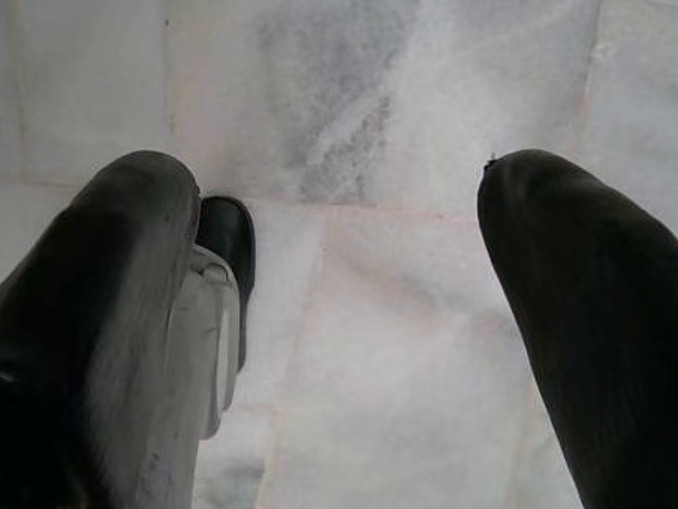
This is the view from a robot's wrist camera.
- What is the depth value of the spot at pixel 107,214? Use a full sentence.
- The z-distance from the camera to the spot at pixel 107,214 is 2.9 inches.
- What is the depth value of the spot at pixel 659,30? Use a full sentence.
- The z-distance from the camera to the spot at pixel 659,30 is 24.6 inches.
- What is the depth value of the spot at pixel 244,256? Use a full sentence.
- The z-distance from the camera to the spot at pixel 244,256 is 24.5 inches.
